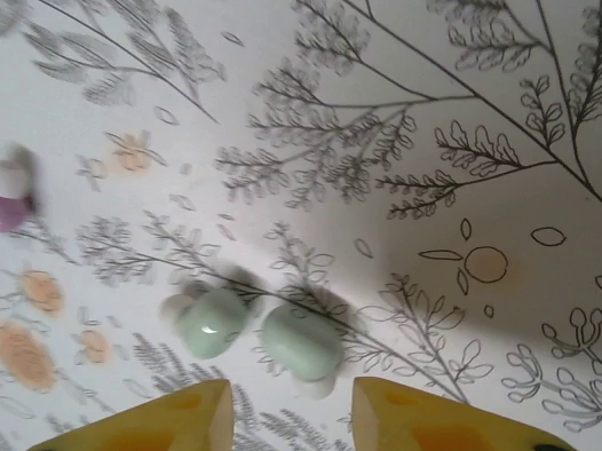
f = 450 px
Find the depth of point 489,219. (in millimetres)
Around 98 millimetres.
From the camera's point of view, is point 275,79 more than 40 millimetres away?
Yes.
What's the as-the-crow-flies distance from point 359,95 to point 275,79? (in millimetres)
Around 20 millimetres.
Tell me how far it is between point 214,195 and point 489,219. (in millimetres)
Around 68 millimetres.
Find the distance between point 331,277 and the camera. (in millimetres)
Around 116 millimetres.
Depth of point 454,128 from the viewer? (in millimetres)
Around 95 millimetres.
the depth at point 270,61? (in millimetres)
Around 103 millimetres.
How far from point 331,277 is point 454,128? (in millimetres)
Around 47 millimetres.
